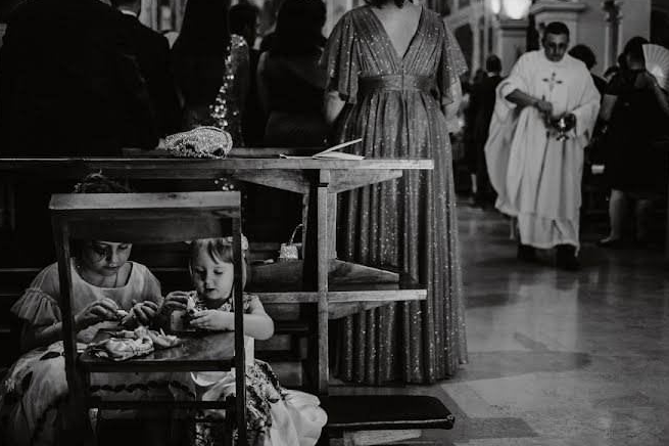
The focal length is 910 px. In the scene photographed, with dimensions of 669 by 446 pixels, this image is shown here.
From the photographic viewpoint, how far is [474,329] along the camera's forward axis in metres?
5.29

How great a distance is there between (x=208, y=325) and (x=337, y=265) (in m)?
1.17

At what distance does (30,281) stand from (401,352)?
1.67 meters

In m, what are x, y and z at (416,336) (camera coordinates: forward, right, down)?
(4.13, 0.37, 0.51)

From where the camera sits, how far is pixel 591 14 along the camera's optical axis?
601 inches

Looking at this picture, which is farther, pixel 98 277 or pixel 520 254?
pixel 520 254

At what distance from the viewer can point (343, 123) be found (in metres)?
4.30

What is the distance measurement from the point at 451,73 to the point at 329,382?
1519 mm

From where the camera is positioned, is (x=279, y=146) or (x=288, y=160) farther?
(x=279, y=146)

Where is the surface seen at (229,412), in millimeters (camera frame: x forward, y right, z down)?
(2609, -302, 544)

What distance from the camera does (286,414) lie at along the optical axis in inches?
115

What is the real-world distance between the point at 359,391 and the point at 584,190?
7.18 meters

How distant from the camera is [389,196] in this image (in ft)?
13.6

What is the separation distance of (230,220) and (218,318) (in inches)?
17.2

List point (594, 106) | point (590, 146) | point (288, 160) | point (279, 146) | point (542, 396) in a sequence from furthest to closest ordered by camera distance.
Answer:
point (590, 146) → point (594, 106) → point (279, 146) → point (542, 396) → point (288, 160)

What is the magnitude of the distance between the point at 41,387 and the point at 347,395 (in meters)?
1.24

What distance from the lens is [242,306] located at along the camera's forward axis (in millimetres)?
2415

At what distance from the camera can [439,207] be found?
418 cm

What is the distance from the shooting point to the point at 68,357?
240cm

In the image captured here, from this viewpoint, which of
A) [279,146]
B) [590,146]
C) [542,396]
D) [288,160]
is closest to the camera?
[288,160]

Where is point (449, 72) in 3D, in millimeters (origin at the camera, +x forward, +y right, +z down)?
(4189, 525, -687)

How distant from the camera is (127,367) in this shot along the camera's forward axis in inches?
93.8

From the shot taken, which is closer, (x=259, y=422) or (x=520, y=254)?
(x=259, y=422)
